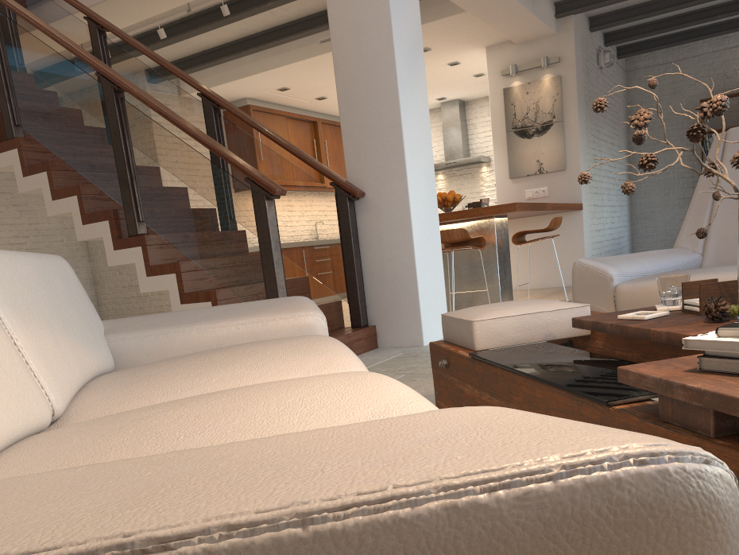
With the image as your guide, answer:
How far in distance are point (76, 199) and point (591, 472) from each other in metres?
4.77

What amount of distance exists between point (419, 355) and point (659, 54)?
332 inches

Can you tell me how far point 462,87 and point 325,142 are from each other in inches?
85.9

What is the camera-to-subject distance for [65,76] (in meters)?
4.63

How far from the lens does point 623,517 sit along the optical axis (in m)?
0.35

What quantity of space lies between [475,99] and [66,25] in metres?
7.03

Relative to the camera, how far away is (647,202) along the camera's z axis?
1097cm

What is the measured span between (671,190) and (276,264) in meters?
8.58

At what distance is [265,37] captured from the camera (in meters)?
7.83

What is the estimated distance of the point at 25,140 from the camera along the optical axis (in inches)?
192

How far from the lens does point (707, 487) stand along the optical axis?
37cm

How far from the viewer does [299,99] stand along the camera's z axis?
1006 centimetres

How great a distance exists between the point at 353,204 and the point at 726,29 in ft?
24.3

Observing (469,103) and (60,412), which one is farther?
(469,103)

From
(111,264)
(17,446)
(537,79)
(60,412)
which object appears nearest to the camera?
(17,446)

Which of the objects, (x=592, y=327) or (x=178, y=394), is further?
(x=592, y=327)

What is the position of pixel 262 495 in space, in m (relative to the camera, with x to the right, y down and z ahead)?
(-0.06, 0.12, 0.37)

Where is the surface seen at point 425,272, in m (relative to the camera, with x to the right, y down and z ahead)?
(0.38, -0.03, 4.73)

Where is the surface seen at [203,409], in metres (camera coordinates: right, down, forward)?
(-0.26, 0.21, 1.07)

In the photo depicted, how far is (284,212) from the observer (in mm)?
5004

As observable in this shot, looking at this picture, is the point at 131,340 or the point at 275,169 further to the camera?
the point at 275,169

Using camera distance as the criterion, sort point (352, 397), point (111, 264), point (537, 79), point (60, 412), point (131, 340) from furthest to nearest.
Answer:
point (537, 79) > point (111, 264) > point (131, 340) > point (60, 412) > point (352, 397)

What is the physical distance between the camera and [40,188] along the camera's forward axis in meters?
4.80
